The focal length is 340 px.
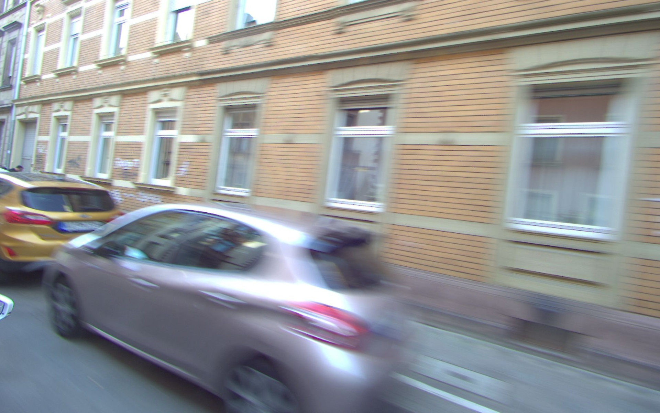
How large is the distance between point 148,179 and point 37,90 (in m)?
8.42

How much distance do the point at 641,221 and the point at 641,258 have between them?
1.36 feet

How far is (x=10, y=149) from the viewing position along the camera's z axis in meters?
14.3

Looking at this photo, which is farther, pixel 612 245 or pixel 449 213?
pixel 449 213

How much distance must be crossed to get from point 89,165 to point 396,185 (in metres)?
10.4

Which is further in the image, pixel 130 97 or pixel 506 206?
pixel 130 97

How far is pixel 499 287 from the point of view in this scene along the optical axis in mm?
4692

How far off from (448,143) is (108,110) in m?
10.3

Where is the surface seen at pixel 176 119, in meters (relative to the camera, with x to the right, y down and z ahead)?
(-4.10, -2.44, 8.98)

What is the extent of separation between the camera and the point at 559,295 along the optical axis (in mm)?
4376

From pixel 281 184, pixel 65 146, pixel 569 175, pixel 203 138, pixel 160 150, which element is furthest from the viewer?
pixel 65 146

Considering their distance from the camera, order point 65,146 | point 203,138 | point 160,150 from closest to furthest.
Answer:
point 203,138 < point 160,150 < point 65,146

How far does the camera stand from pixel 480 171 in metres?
4.95

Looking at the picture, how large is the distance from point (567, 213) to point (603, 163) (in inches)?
31.5

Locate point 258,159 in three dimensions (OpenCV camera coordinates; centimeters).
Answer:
(-155, -115, 719)

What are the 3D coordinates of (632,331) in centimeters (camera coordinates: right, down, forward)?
(345, 127, 389)

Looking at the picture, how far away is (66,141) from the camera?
1173cm

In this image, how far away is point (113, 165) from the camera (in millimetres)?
10096

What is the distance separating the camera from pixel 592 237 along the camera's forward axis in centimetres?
440

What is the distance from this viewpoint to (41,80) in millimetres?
13210

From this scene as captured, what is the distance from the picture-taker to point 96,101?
1078cm

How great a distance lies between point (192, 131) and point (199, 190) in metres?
1.45
